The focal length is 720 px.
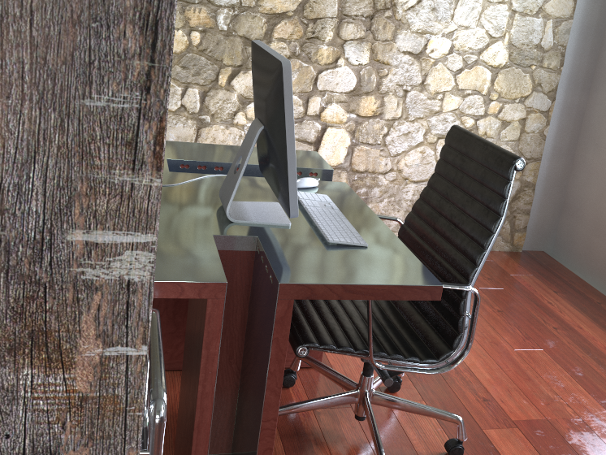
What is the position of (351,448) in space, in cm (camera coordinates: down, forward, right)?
(71, 235, 16)

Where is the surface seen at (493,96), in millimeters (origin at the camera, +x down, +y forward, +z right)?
(-735, 3953, 1069)

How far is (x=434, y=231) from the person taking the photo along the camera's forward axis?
2284 millimetres

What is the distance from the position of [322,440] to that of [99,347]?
170 centimetres

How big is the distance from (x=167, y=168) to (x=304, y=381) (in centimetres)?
93

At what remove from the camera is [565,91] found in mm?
4070

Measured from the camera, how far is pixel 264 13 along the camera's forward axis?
3516 mm

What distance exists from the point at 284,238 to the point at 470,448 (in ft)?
3.41

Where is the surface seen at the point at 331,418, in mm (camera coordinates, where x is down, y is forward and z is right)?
(648, 2495, 100)

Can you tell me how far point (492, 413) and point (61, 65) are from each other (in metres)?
2.32

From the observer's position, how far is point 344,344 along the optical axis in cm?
201

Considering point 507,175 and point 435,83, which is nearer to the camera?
point 507,175

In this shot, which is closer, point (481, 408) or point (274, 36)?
point (481, 408)

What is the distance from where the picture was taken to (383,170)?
13.0ft

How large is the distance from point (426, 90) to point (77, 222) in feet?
10.9

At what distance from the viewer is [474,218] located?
2113 mm

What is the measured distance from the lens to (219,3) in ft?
11.3

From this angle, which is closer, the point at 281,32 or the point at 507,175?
the point at 507,175

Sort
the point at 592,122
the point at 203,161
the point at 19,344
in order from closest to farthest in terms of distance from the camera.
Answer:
1. the point at 19,344
2. the point at 203,161
3. the point at 592,122

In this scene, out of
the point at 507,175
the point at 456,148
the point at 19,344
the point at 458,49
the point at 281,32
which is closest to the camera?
the point at 19,344

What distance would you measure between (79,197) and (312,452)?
1.76 metres

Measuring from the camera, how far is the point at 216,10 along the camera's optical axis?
3.46 m

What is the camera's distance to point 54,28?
67cm
